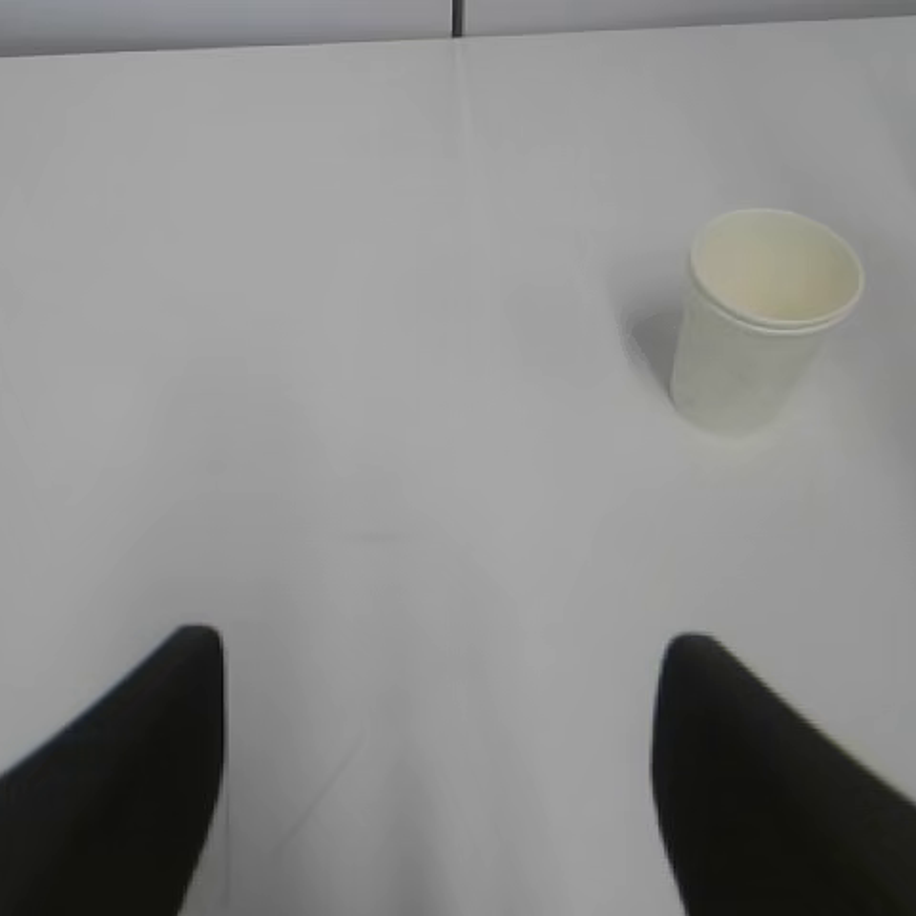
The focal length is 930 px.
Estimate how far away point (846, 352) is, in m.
0.49
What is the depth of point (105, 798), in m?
0.08
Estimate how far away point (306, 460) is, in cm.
44.0
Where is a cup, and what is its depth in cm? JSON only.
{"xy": [777, 277], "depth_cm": 42.0}
